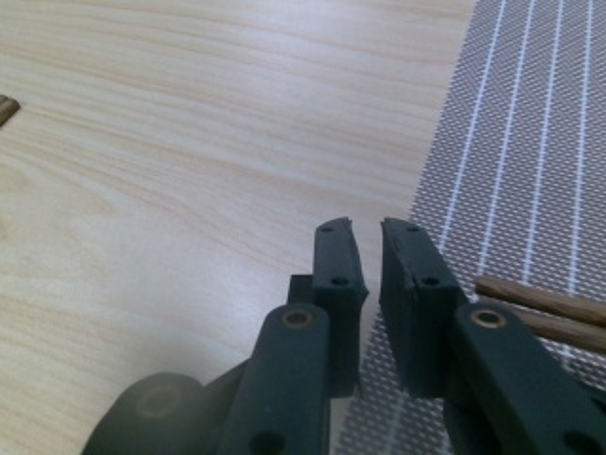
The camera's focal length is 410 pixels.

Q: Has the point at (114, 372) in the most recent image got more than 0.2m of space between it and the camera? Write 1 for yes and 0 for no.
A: 0
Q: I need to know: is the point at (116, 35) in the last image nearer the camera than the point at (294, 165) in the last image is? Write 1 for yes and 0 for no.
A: 0
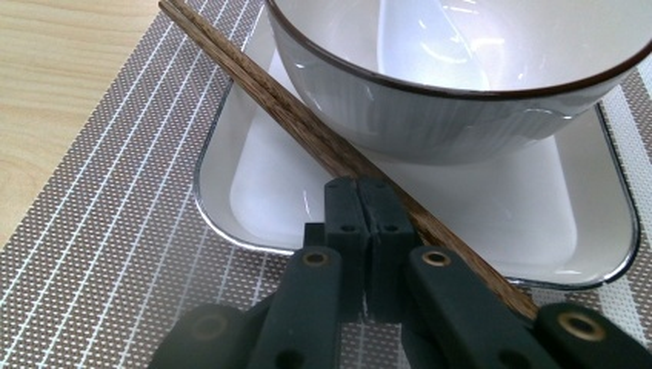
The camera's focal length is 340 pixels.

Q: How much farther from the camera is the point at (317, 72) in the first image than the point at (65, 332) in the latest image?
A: 0.063m
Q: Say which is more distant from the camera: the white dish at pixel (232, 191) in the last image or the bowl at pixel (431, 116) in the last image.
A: The white dish
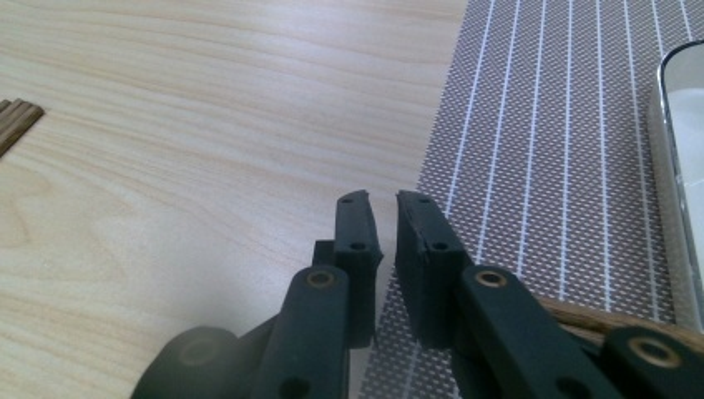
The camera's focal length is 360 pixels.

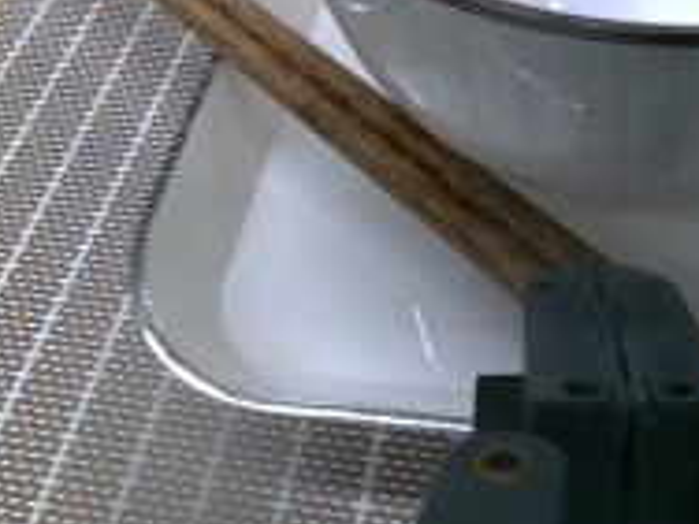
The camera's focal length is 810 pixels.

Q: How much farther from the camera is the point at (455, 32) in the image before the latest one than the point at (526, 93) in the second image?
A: 0.104m
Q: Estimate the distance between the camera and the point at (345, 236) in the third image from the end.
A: 0.075m
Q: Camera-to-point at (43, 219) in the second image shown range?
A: 0.134m
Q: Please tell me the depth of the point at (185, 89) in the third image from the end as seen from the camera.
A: 0.167m
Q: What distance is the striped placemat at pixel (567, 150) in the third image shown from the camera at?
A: 0.135m
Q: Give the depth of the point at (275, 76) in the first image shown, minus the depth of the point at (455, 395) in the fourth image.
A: 0.047m
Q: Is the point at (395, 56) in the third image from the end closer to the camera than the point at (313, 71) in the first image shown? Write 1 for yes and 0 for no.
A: 1
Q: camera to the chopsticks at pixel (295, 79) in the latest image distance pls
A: 0.152m
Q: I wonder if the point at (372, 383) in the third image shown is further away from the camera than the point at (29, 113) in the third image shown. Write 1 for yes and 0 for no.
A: 0
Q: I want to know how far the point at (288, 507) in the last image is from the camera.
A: 0.128m
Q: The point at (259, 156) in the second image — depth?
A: 0.143m
